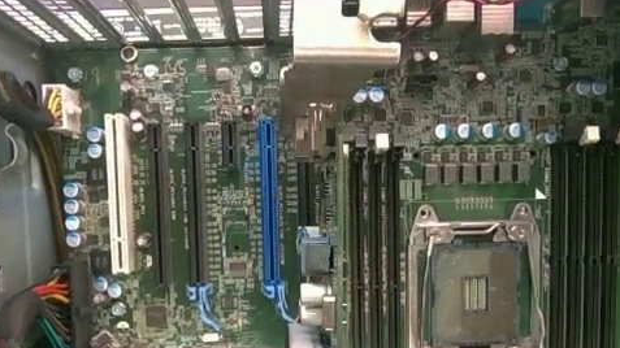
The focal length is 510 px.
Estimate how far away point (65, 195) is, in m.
0.280
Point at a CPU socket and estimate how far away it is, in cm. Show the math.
Pixel: (473, 296)
Endpoints: (407, 293), (539, 291)
Apparent size = √((539 - 407)² + (293 - 291)²) = 132 px
True size ≈ 7.5 cm
Depth = focal length × true size / apparent size = 510 × 7.5 / 132 = 29.0 cm
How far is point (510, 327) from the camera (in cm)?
29.3
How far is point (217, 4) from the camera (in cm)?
22.8
